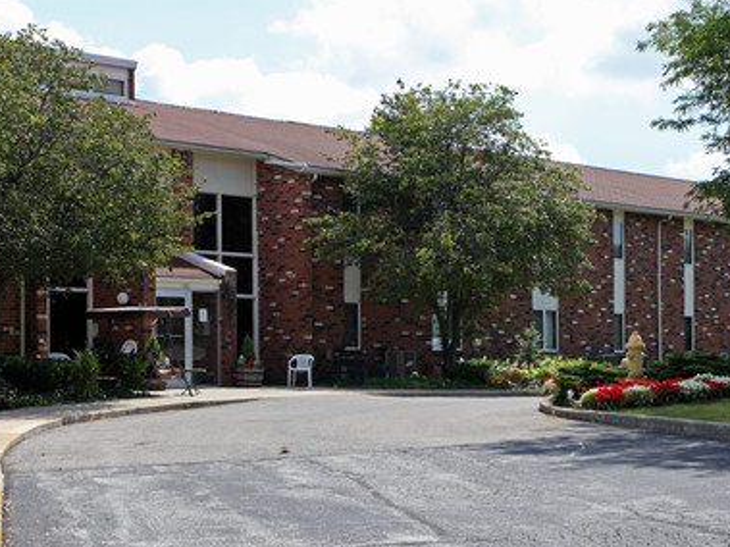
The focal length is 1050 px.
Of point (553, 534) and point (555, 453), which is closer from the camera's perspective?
point (553, 534)

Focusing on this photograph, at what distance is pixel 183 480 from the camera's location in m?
10.1

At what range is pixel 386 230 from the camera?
3107 centimetres

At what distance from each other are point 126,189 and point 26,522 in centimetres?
1311

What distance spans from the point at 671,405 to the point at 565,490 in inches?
368

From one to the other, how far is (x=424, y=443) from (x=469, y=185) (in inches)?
726

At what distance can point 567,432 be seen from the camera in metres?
15.2

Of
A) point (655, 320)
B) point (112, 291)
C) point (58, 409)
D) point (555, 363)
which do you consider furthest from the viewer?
point (655, 320)

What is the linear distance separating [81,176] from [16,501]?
39.2 feet

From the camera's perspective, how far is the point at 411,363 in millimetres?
32918

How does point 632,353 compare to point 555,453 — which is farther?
point 632,353

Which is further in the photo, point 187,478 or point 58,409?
point 58,409

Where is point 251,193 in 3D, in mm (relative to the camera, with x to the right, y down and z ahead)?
(-3451, -2428, 31746)

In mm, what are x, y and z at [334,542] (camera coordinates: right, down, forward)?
(-214, 1867, 7295)

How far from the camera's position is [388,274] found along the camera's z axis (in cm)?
3087

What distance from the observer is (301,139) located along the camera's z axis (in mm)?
36188

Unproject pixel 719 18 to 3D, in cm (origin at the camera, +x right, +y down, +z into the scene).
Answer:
(650, -468, 1921)

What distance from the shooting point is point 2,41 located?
2103 centimetres

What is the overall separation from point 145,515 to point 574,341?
3172 cm

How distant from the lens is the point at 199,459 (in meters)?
11.8

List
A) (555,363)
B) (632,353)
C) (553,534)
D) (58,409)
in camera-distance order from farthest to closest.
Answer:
(555,363), (632,353), (58,409), (553,534)

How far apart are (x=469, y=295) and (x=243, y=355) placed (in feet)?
23.8

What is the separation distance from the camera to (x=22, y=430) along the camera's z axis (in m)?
14.9
